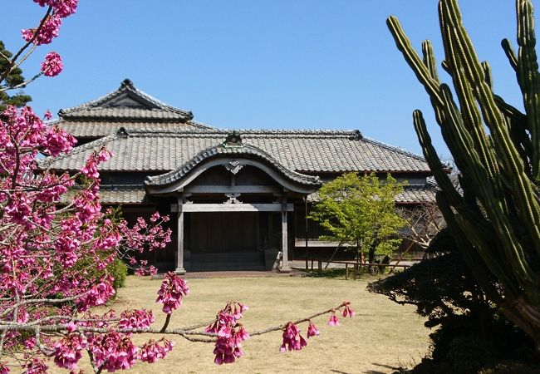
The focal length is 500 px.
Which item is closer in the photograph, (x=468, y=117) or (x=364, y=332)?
(x=468, y=117)

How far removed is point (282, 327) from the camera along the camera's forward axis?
2.79m

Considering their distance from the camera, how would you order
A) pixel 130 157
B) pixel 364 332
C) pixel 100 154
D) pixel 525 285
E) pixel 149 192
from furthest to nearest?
1. pixel 130 157
2. pixel 149 192
3. pixel 364 332
4. pixel 525 285
5. pixel 100 154

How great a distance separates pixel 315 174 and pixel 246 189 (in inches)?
184

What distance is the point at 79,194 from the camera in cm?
347

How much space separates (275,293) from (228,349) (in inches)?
419

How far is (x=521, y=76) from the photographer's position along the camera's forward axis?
17.3 feet

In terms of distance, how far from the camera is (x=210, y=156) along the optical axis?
707 inches

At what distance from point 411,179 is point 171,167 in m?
10.7

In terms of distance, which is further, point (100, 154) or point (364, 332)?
point (364, 332)

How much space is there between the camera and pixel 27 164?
507 cm

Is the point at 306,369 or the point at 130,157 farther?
the point at 130,157

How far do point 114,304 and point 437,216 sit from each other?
12.6 metres

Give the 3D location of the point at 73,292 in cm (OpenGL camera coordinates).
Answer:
(-188, -100, -482)

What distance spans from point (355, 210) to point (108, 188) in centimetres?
1021

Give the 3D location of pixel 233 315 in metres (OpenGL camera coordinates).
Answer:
(-0.20, -0.71, -2.80)

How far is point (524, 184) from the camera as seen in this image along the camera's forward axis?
4414mm

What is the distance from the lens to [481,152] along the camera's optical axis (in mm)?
4836

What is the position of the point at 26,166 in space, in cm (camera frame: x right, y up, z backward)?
(-247, 21, -511)

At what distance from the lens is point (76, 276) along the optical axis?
4598 mm

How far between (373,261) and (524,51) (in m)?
13.3

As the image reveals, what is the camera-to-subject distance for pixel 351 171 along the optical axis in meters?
22.1

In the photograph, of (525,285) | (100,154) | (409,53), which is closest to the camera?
(100,154)
